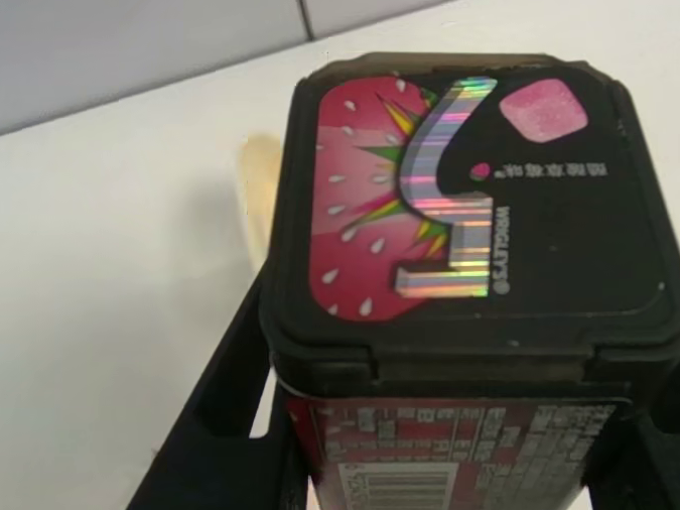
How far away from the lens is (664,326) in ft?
0.236

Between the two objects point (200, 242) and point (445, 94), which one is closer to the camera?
point (445, 94)

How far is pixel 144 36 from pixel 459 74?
386 mm

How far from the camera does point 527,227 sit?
0.079 metres

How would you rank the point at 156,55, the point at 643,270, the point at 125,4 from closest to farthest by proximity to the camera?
the point at 643,270
the point at 125,4
the point at 156,55

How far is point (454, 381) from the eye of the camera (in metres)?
0.075

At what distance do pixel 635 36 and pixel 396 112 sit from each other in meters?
0.431

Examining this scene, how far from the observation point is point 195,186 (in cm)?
44.3

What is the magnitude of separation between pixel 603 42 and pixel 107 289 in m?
0.377

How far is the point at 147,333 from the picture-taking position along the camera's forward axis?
0.410 m

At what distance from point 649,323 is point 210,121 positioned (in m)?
0.420

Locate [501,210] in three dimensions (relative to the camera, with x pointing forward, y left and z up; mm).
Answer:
(80, -20, 6)

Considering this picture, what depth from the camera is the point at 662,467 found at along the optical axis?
8.1 cm

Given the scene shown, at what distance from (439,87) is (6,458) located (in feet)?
1.296

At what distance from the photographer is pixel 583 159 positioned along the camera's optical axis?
84mm

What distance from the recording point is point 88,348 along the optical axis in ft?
1.350

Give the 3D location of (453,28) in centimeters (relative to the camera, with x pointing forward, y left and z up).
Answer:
(46.6, -8.3, 16.3)

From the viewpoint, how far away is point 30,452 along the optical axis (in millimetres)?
393

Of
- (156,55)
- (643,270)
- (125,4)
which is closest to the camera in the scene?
(643,270)

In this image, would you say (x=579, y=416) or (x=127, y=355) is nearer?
(x=579, y=416)

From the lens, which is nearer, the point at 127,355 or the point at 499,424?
the point at 499,424

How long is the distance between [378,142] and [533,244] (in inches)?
0.96

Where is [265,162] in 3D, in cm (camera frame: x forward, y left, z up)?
(31.0, 3.5, 4.3)
